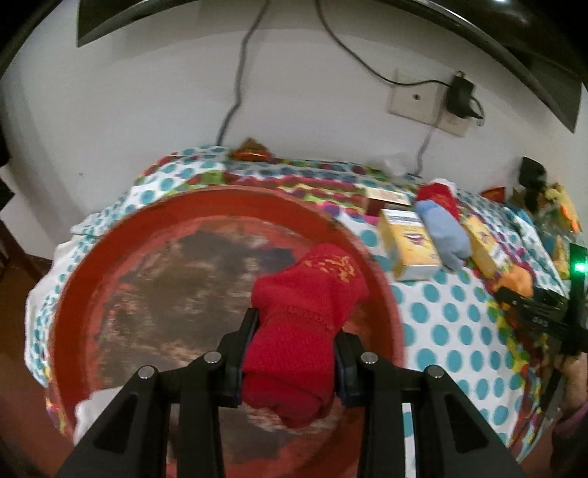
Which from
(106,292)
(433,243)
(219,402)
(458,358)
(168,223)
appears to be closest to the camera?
(219,402)

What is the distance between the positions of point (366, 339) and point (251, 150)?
1.102ft

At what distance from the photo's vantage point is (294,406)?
6.6 cm

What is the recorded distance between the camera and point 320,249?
128mm

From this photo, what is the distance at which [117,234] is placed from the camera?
20.6 centimetres

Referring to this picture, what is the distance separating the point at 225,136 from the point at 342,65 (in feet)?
0.767

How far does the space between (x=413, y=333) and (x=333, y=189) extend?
0.226 m

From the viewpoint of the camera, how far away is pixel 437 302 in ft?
0.674

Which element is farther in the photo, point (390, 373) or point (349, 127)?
point (349, 127)

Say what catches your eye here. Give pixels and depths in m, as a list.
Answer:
- rolled red sock [301, 324]: 0.085 m
- worktop [451, 331]: 0.182 m
- round red basin [110, 257]: 0.203 m

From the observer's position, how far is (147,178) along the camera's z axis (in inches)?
11.68

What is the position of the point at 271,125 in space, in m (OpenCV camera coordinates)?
(-0.032, -0.216, 0.337)

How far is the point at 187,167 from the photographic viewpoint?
305 millimetres

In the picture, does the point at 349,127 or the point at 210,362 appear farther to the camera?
the point at 349,127

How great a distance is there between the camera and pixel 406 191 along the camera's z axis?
33.7cm

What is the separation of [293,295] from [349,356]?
36 mm

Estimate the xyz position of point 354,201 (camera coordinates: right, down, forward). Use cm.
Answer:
(9.1, -7.4, 30.4)

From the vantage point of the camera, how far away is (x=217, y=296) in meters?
0.199
